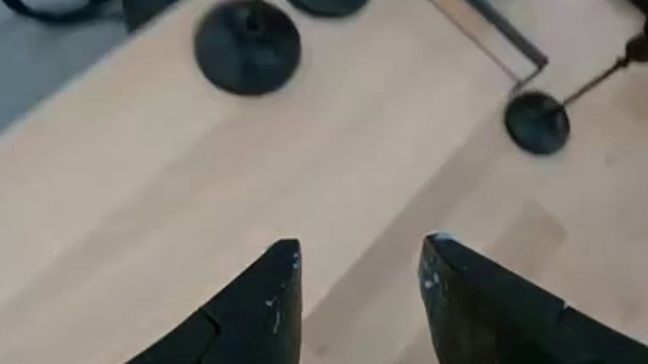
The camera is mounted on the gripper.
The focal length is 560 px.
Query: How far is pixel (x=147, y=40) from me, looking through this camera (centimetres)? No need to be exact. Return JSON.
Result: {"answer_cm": 34}
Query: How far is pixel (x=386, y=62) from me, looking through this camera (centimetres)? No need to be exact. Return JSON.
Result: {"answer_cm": 38}
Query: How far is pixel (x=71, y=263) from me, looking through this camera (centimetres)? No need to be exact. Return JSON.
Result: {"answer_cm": 30}
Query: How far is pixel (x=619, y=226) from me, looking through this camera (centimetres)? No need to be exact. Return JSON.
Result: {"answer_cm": 56}
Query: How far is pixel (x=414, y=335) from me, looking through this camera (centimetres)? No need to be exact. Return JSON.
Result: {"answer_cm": 48}
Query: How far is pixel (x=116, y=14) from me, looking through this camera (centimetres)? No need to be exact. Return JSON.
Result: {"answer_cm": 143}
